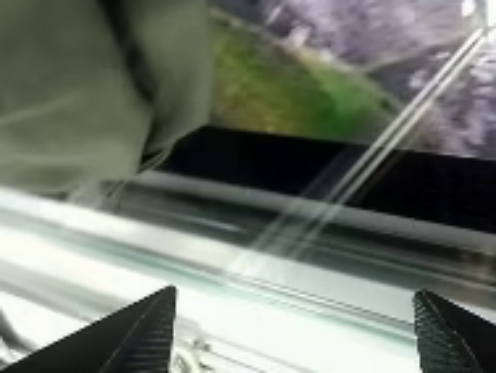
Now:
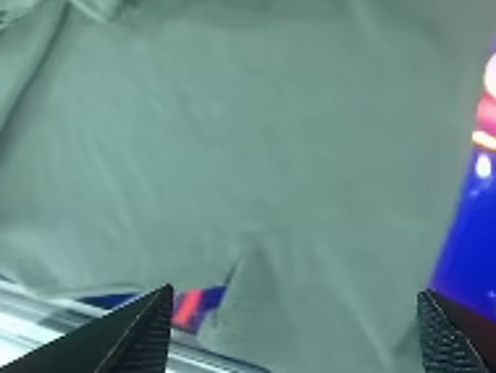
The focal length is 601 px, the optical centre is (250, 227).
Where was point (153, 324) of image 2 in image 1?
on the gripper
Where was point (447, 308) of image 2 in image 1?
on the gripper
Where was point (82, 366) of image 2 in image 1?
on the gripper
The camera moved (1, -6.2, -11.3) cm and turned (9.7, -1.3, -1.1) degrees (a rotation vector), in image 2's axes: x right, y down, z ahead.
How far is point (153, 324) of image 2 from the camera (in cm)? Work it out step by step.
In image 1: it moves with the camera, so can't triangulate
Estimated depth: about 15.8 cm
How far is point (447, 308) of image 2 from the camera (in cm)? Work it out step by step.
In image 1: it moves with the camera, so can't triangulate
Estimated depth: about 15.7 cm
